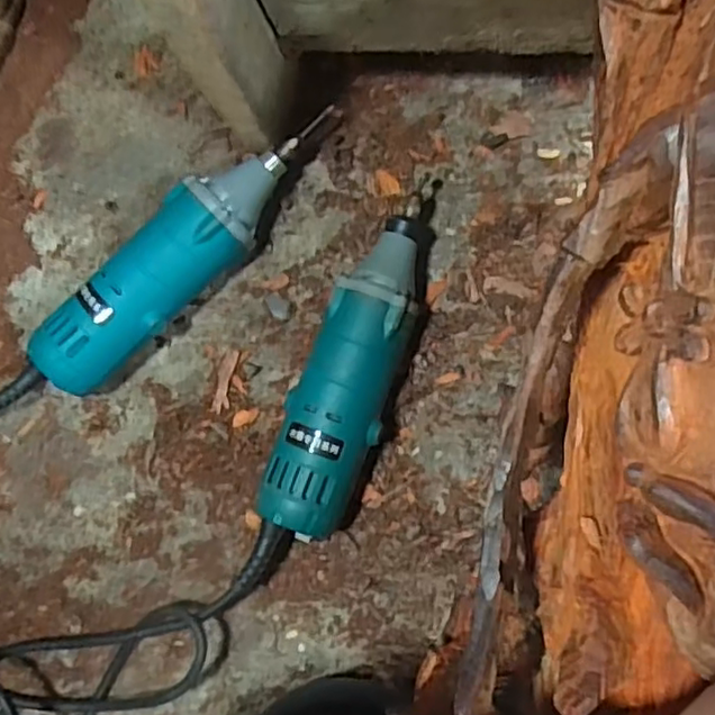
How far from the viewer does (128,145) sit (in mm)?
490

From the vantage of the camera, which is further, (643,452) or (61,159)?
(61,159)

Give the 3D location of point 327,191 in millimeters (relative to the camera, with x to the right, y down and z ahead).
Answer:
(-20, -110, 477)

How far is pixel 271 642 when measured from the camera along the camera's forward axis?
1.475ft

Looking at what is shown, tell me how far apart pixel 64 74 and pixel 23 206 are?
0.10 metres

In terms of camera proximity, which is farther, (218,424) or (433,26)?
(218,424)

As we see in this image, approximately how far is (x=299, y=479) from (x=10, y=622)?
0.23 m

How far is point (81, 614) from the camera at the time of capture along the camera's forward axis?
460 millimetres

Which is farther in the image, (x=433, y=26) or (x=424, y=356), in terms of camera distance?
(x=424, y=356)

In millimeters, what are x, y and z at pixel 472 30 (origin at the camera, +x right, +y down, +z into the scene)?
(62, -175, 385)

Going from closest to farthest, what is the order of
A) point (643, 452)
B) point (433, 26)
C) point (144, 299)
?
point (643, 452) < point (433, 26) < point (144, 299)

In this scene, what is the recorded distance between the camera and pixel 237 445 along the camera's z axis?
1.514ft

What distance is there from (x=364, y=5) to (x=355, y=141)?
118mm

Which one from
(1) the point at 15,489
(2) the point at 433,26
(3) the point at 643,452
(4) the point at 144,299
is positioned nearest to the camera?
(3) the point at 643,452

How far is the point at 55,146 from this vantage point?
0.50 meters

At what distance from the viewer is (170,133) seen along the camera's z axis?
0.49 m

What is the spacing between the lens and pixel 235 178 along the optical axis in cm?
43.9

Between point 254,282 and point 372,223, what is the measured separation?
87mm

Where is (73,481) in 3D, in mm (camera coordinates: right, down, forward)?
(-186, 81, 471)

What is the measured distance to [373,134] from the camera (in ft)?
1.58

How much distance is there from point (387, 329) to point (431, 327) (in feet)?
0.18

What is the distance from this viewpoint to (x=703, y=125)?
180 mm

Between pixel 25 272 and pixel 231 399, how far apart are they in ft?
0.55
